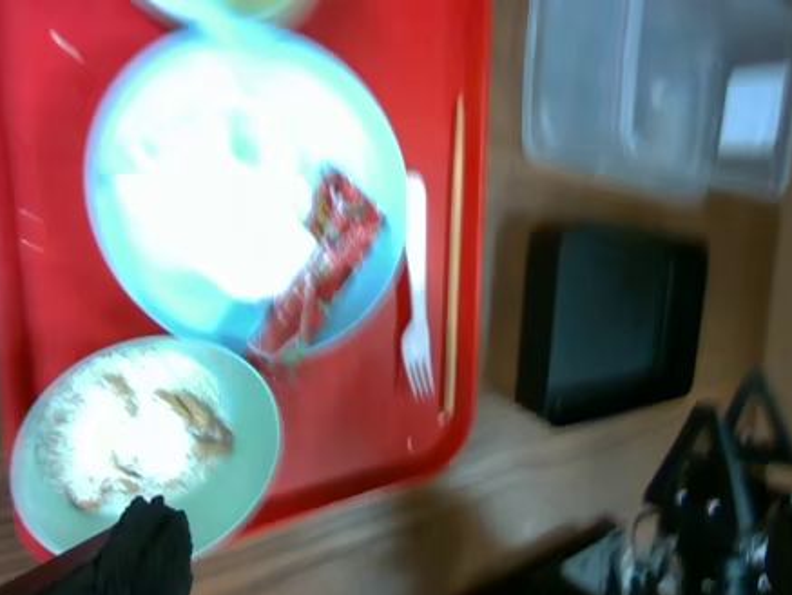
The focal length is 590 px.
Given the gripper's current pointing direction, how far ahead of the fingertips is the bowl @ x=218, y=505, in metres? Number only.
0.188
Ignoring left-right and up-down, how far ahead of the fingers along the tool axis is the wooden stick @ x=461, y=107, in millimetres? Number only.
396
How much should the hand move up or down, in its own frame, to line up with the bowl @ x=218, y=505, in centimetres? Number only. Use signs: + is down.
16.9
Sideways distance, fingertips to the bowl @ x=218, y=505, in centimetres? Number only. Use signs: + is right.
-15.1
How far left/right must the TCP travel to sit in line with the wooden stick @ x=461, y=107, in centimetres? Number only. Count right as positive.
-1.4
